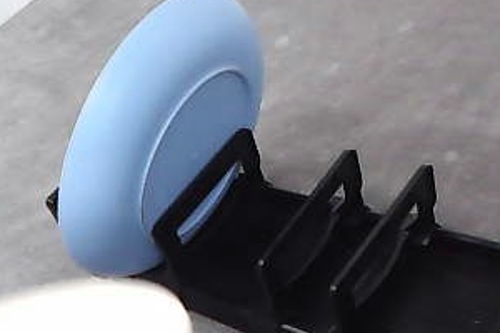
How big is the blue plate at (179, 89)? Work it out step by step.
True size ≈ 18.1 cm
Edge pixels: (70, 254), (240, 7)
Size in pixels = √((240 − 70)² + (254 − 7)²) = 300 px
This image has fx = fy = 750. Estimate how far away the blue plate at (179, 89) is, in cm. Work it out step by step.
Distance = focal length × true size / size in pixels = 750 × 18.1 / 300 = 45.3 cm
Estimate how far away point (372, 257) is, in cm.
42.0
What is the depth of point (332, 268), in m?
0.48
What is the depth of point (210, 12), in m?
0.43
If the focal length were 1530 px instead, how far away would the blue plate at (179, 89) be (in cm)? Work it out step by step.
Distance = focal length × true size / size in pixels = 1530 × 18.1 / 300 = 92.3 cm
